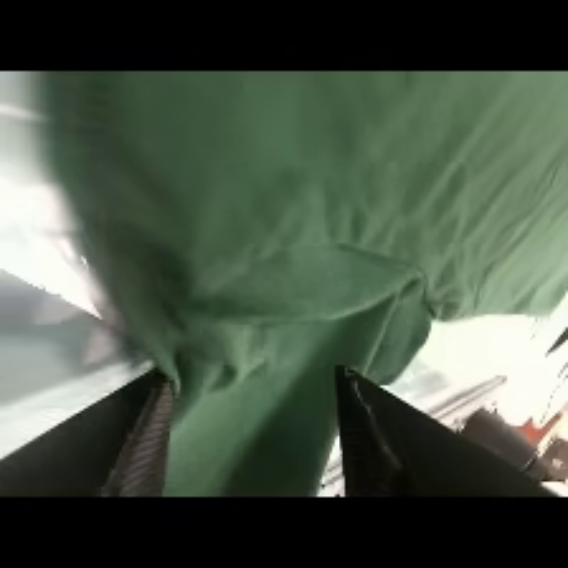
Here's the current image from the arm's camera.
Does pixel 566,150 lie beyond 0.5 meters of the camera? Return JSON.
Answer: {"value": false}
